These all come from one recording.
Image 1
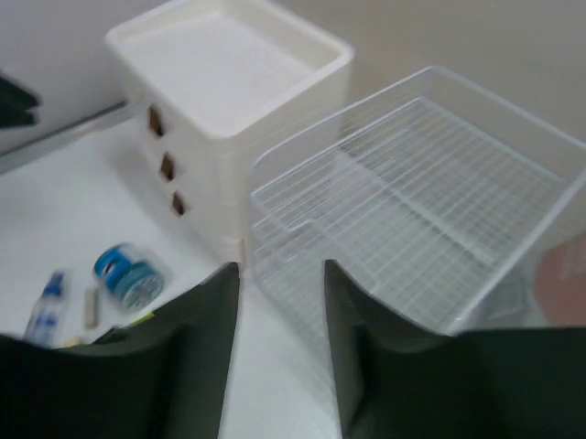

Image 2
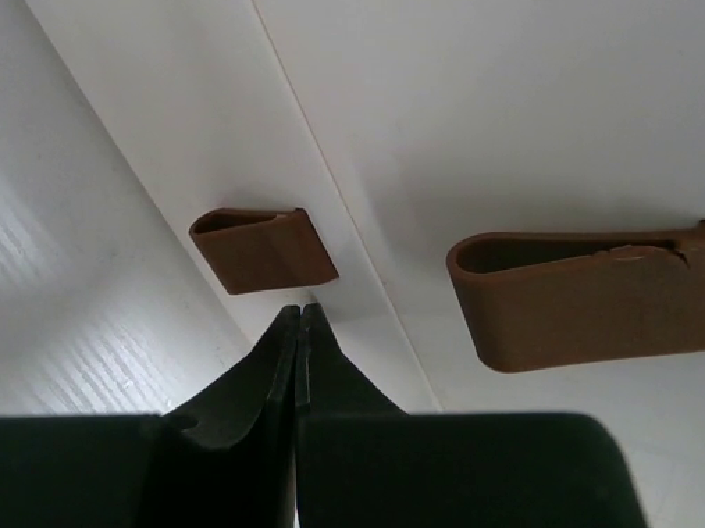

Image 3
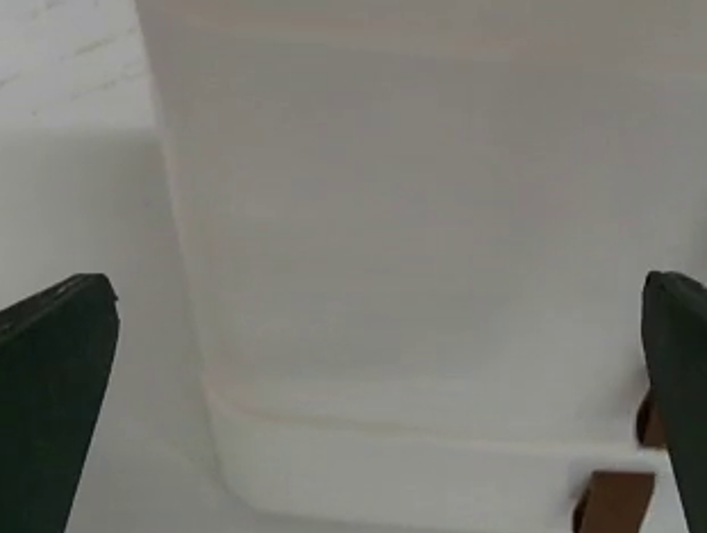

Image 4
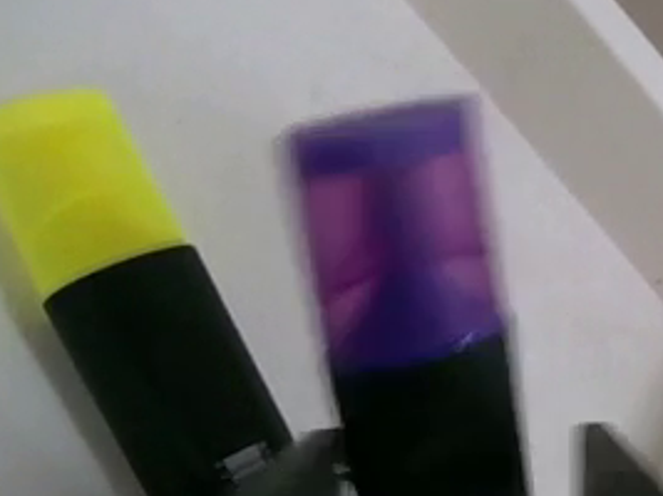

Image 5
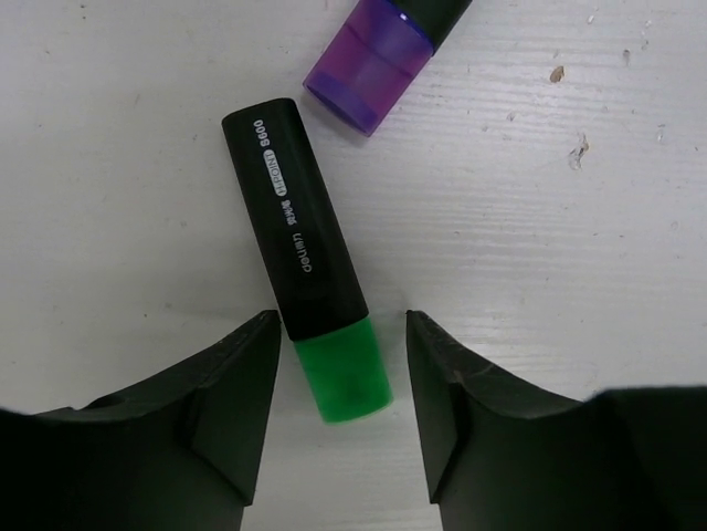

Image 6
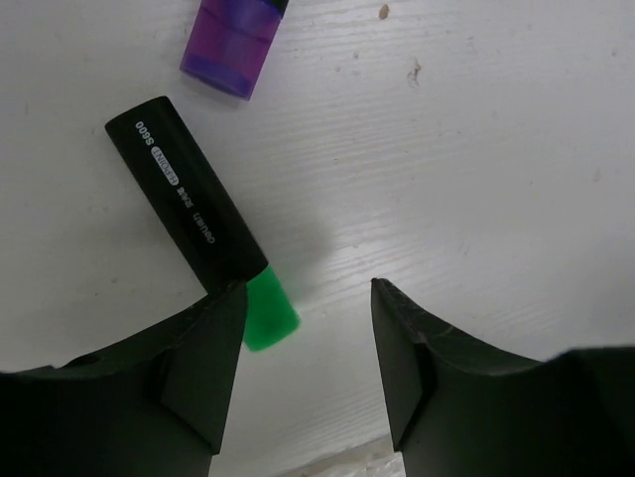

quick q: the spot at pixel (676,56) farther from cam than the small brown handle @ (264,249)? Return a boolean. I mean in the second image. False
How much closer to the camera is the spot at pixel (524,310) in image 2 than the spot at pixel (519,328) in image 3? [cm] 13 cm
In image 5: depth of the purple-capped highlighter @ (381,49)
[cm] 12 cm
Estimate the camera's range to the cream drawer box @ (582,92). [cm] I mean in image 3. 15 cm
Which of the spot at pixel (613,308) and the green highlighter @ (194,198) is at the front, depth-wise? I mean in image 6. The green highlighter @ (194,198)
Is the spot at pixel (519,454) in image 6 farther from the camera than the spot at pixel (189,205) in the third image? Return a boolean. False
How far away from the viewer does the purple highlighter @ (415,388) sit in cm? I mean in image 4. 13 cm
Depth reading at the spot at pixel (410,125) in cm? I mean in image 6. 17 cm
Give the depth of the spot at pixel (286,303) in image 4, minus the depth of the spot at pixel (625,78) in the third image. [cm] 5 cm
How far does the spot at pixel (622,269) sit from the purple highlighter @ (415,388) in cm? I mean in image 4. 14 cm
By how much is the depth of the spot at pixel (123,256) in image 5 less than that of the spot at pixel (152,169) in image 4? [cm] 5 cm
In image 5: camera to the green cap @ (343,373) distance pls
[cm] 14 cm
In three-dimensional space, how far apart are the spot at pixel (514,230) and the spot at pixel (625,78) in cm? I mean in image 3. 5 cm
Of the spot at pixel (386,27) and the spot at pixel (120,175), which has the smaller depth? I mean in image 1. The spot at pixel (386,27)
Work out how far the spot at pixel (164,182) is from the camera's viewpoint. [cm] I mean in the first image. 57 cm
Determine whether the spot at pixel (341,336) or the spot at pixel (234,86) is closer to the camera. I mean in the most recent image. The spot at pixel (234,86)
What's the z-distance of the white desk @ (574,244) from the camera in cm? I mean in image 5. 15 cm
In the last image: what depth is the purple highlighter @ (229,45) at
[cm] 13 cm
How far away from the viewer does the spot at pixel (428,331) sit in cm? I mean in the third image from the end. 12 cm
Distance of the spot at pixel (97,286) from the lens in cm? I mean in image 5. 14 cm
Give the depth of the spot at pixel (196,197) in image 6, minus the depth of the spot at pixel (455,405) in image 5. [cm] 7 cm
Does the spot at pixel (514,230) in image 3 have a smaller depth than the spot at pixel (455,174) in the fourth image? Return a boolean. False
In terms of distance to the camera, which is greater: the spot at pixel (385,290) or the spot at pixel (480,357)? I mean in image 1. The spot at pixel (385,290)
